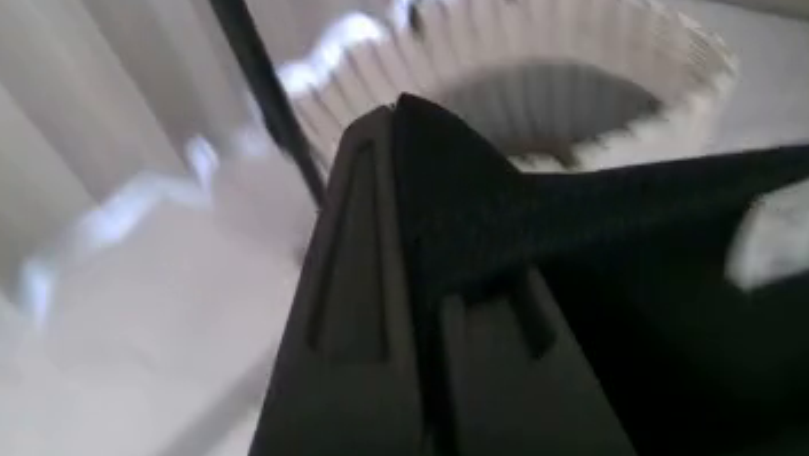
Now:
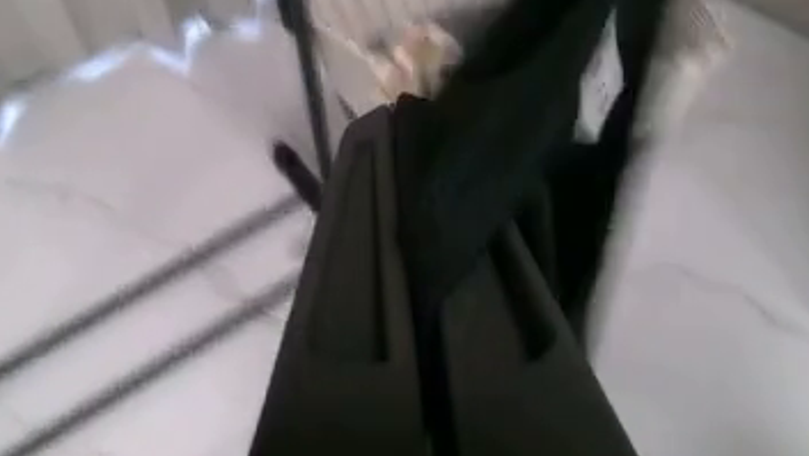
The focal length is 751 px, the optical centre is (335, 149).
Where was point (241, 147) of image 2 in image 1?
[270, 265]
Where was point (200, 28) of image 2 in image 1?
[208, 157]
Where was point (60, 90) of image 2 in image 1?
[79, 243]
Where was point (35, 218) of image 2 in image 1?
[77, 383]
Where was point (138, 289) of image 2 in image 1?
[194, 437]
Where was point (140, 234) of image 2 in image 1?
[186, 377]
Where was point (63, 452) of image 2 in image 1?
out of view
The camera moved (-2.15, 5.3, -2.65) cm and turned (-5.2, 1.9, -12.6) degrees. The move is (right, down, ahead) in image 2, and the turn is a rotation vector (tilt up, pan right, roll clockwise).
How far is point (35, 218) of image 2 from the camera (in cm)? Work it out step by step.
In image 1: (77, 383)
Lens distortion: small
With the camera's turn undone = (77, 383) rotated by (5.2, -1.9, 12.6) degrees = (17, 250)
Shift in y = 250 - 218 = 32 px
Pixels from centre = 250 - 149 = 101 px
Depth = (focal length * move down - pixels from centre * move ahead) / shift = (751 * 5.3 - 101 * (-2.65)) / 32 = (3980.3 - (-267.65)) / 32 = 4247.95 / 32 = 132.7 cm
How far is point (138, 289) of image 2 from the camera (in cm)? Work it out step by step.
In image 1: (194, 437)
Lens distortion: small
With the camera's turn undone = (194, 437) rotated by (5.2, -1.9, 12.6) degrees = (121, 325)
Shift in y = 325 - 289 = 36 px
Pixels from centre = 325 - 149 = 176 px
Depth = (focal length * move down - pixels from centre * move ahead) / shift = (751 * 5.3 - 176 * (-2.65)) / 36 = (3980.3 - (-466.4)) / 36 = 4446.7 / 36 = 123.5 cm
